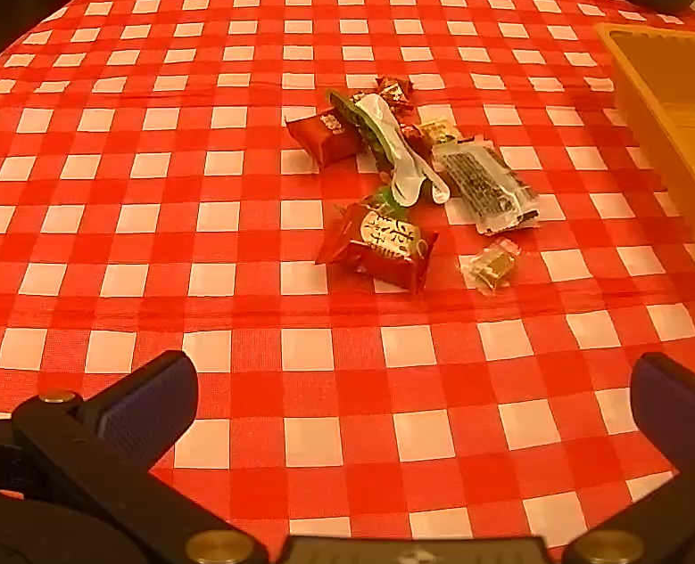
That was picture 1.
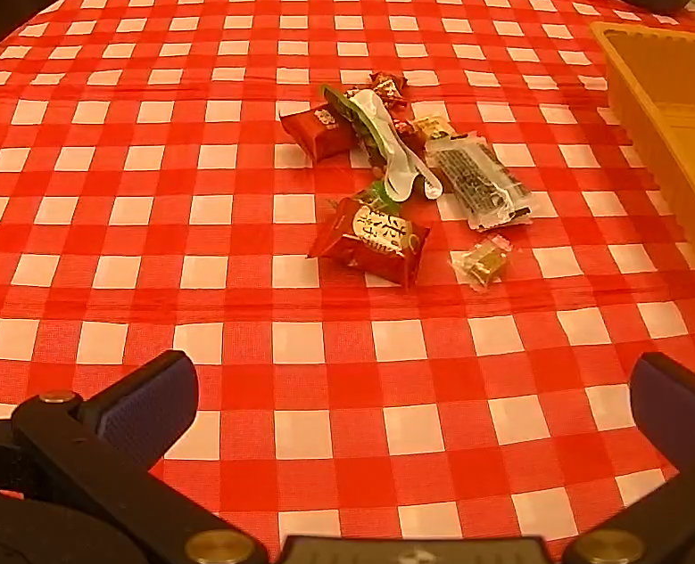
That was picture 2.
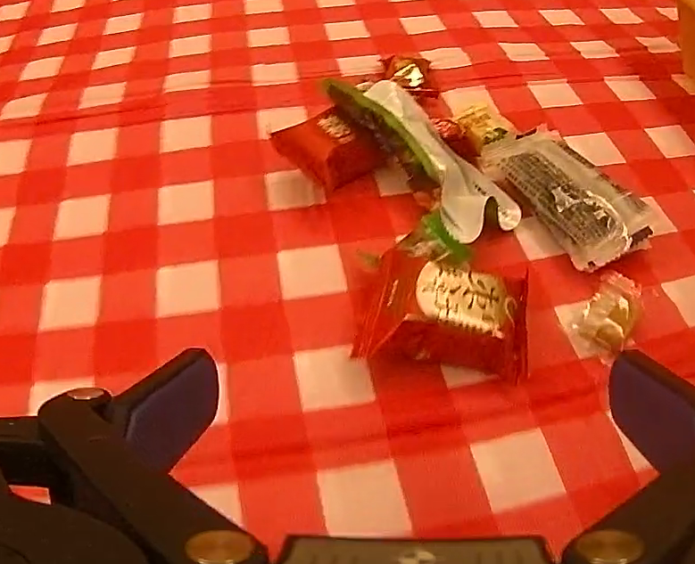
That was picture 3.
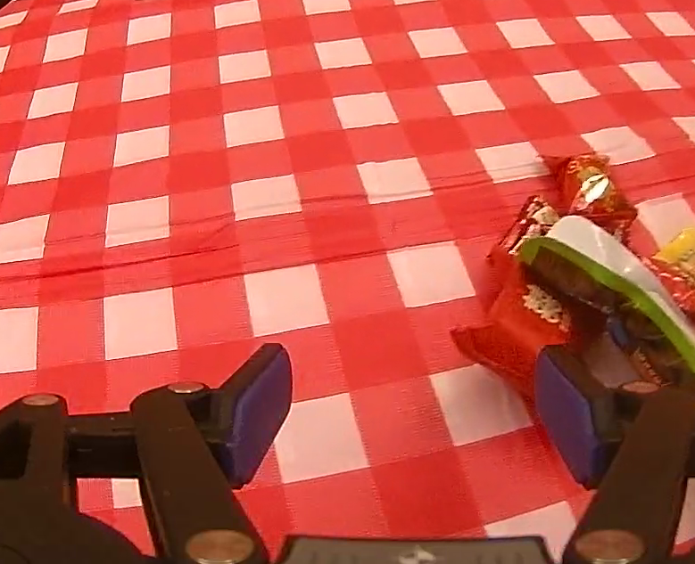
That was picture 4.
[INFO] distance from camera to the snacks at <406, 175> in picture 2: 43 centimetres.
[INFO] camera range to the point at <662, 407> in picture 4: 9 centimetres.
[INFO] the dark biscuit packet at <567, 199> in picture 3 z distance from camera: 29 centimetres.
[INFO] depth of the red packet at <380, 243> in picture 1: 38 centimetres.
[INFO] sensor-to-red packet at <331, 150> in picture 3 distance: 31 centimetres.
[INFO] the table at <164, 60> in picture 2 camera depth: 55 centimetres.
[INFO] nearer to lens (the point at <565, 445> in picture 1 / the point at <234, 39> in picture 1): The point at <565, 445> in picture 1.
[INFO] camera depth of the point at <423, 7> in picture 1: 65 centimetres.
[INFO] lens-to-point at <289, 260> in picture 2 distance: 40 centimetres.
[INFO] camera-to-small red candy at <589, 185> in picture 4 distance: 25 centimetres.
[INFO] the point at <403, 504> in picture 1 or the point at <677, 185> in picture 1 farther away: The point at <677, 185> in picture 1.
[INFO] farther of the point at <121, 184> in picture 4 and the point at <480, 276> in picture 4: The point at <121, 184> in picture 4.
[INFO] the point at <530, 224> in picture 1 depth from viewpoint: 43 centimetres.
